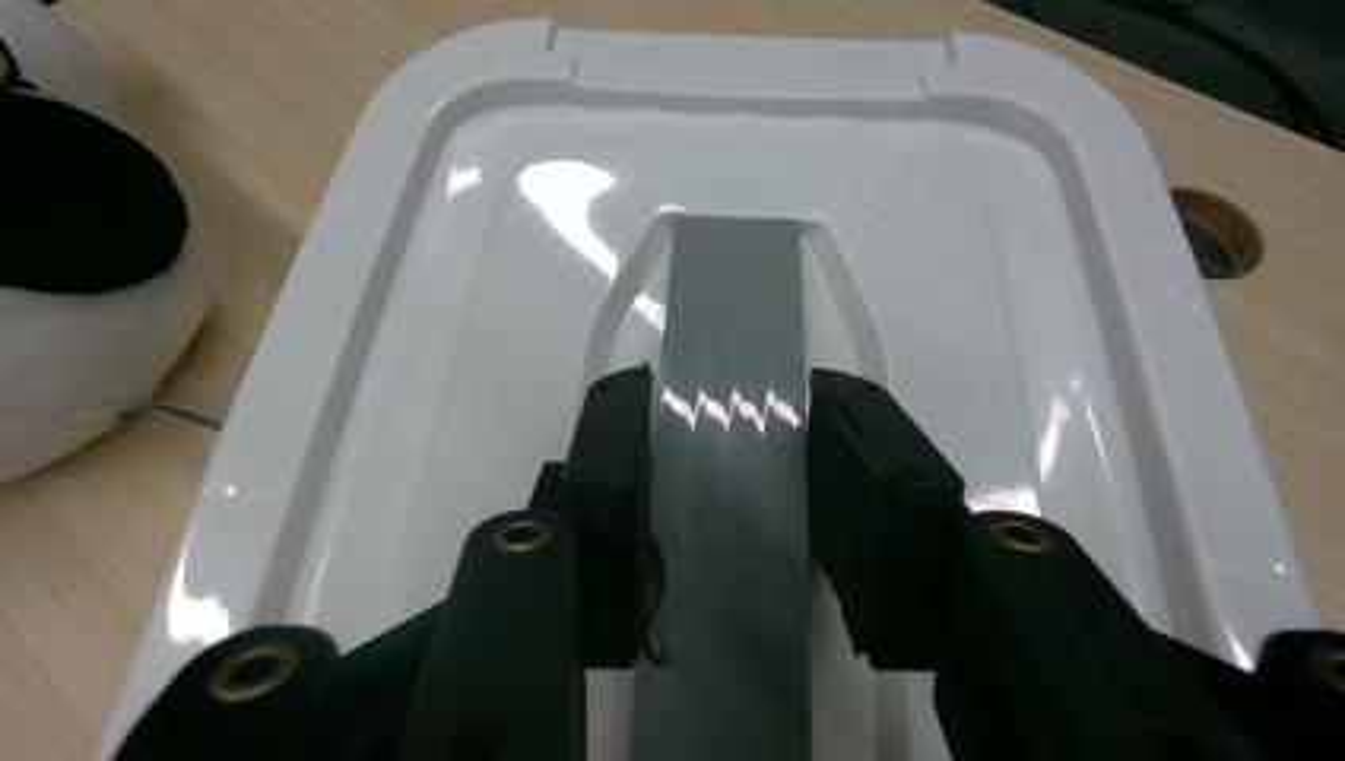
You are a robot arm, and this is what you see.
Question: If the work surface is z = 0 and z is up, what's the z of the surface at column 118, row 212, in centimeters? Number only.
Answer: 7.1

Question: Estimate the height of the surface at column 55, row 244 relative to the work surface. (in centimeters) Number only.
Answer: 7.8

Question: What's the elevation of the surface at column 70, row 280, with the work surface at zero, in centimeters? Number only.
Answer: 6.9

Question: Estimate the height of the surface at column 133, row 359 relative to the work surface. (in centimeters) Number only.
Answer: 3.5

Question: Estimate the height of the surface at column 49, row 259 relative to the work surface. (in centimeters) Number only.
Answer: 7.6

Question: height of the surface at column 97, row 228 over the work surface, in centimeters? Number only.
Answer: 7.2

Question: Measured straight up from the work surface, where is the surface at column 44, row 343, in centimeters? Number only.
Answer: 6.0

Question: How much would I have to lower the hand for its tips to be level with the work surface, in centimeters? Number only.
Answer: 13.5

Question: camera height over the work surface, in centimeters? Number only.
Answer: 23.9

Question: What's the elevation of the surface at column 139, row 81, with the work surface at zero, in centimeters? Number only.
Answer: 0.0

